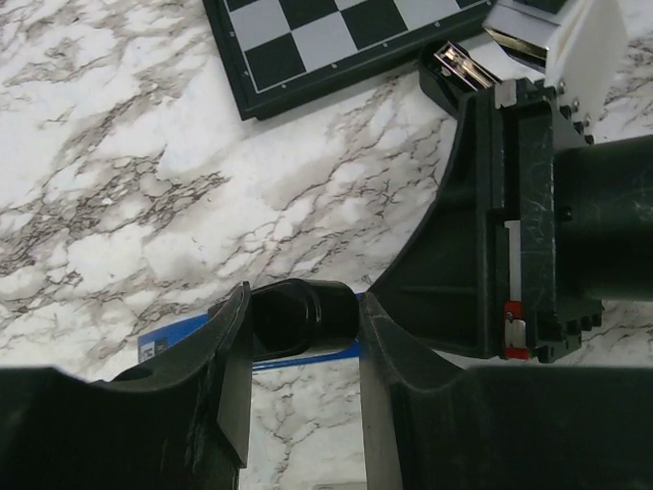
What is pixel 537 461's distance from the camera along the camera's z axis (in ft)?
0.10

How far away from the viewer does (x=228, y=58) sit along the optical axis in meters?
0.27

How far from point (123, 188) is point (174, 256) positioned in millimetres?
68

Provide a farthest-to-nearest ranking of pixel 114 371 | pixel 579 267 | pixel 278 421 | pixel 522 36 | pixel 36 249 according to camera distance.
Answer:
pixel 36 249, pixel 114 371, pixel 278 421, pixel 522 36, pixel 579 267

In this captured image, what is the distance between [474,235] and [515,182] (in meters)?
0.03

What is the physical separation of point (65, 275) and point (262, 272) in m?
0.14

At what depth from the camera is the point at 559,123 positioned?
13.1cm

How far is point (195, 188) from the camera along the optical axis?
0.28m

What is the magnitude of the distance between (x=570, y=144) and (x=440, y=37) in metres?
0.15

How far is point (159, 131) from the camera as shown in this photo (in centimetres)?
29.1

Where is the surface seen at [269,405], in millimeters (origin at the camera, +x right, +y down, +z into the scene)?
(-35, 92, 236)

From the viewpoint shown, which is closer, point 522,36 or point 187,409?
point 187,409

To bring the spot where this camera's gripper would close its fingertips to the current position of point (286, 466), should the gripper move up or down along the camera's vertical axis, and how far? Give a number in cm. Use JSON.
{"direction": "down", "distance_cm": 10.5}

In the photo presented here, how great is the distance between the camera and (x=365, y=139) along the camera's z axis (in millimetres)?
267

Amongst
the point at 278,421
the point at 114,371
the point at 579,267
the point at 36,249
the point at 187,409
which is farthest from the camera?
the point at 36,249

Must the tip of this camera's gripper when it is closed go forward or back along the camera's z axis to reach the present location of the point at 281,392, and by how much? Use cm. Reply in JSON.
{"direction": "forward", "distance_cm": 8.8}

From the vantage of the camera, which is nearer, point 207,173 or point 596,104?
point 596,104

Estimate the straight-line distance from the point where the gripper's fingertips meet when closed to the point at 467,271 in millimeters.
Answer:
62

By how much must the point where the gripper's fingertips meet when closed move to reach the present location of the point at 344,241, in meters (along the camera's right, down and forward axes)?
(0.016, -0.024, 0.103)

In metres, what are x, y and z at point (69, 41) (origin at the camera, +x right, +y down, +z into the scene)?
(-0.213, -0.171, 0.324)

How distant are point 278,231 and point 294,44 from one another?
126 mm

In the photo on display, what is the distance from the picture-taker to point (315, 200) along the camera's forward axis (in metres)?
0.26

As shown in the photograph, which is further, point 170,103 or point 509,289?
point 170,103

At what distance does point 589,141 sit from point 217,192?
0.21 meters

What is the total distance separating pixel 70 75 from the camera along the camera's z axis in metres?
0.32

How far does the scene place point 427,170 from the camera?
255 mm

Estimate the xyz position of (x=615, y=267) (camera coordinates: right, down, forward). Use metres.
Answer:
(0.090, 0.006, 0.124)
